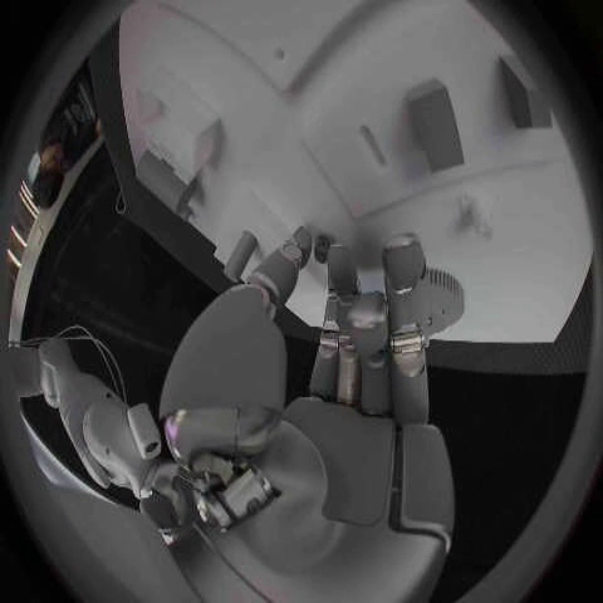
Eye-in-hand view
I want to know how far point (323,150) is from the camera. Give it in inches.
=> 2.8
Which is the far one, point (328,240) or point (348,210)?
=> point (328,240)
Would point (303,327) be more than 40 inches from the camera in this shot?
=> No
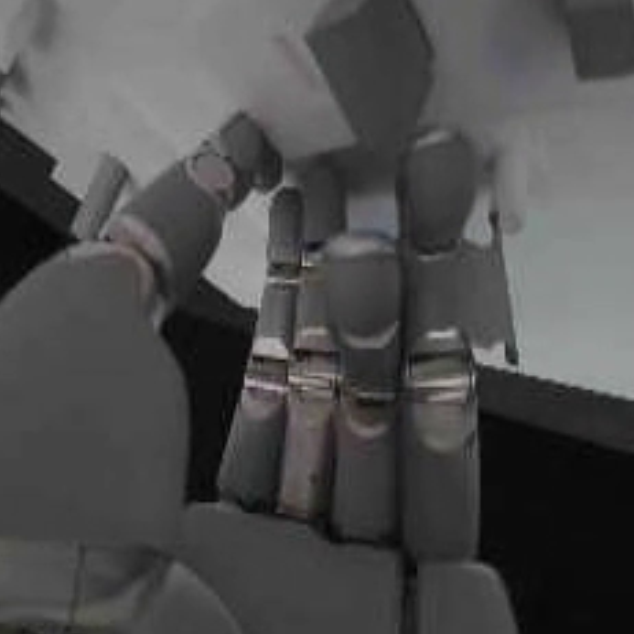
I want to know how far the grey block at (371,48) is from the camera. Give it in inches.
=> 2.2
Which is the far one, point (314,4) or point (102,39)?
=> point (102,39)
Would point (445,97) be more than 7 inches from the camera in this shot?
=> No
